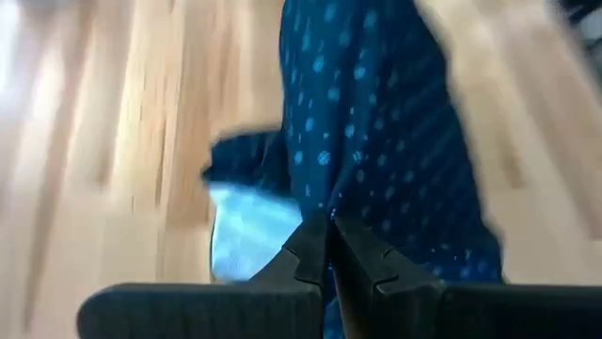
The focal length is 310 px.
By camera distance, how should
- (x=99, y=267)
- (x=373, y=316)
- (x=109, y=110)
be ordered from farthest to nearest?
(x=109, y=110), (x=99, y=267), (x=373, y=316)

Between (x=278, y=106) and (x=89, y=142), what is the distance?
0.614 ft

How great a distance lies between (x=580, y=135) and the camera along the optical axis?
13.05 inches

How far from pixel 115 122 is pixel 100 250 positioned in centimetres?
12.5

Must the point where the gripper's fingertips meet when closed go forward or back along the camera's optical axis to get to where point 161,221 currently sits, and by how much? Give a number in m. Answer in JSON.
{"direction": "forward", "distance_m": 0.158}

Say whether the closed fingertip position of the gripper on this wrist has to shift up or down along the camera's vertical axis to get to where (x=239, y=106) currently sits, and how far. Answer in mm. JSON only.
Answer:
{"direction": "up", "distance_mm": 87}

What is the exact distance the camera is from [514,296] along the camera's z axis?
0.04 meters

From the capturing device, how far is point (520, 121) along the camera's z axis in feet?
1.09

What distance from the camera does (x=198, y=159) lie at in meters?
0.29

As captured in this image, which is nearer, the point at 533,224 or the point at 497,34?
the point at 533,224

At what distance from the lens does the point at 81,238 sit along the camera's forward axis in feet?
0.85

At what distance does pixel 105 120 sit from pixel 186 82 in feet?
0.29

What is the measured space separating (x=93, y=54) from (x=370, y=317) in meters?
0.40

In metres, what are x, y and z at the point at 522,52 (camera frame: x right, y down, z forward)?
(0.271, -0.148, 0.372)

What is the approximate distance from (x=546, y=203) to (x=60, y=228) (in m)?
0.45

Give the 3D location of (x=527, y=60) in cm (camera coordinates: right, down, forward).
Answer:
(27.3, -13.6, 36.7)

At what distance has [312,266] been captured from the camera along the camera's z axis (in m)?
0.07

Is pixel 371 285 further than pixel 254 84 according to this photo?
No

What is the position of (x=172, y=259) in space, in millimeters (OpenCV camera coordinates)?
(-111, 74, 256)

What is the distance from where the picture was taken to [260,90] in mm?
326

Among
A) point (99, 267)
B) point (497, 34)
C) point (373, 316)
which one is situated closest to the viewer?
point (373, 316)

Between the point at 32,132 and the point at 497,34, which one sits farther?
the point at 497,34

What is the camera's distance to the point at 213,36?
35.0 centimetres

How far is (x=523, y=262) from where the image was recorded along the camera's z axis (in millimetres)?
275

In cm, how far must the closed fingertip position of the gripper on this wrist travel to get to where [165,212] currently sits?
21.0

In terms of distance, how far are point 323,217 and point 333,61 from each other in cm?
7.1

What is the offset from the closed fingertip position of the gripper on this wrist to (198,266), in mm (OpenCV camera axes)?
(-99, 60, 146)
